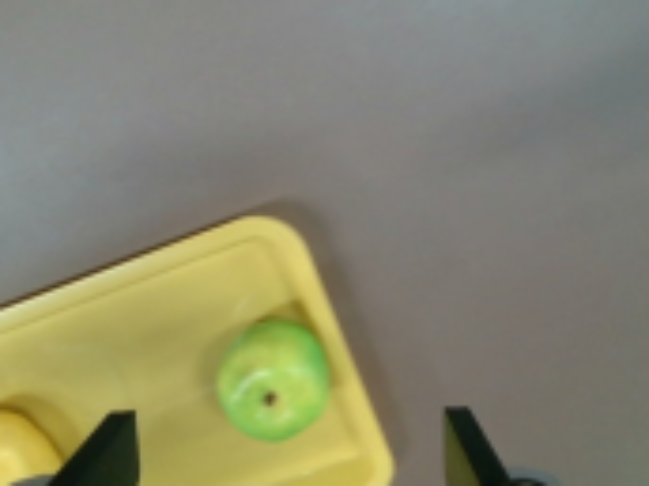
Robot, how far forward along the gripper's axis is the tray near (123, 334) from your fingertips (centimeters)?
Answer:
23.8
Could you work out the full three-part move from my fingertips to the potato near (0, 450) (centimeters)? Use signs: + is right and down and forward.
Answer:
(-22.8, 12.9, 20.7)
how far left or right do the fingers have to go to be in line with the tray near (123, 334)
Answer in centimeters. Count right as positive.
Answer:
-14.5
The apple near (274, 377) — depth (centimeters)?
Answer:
34.7
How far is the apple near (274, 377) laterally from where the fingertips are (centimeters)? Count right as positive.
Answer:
-2.2
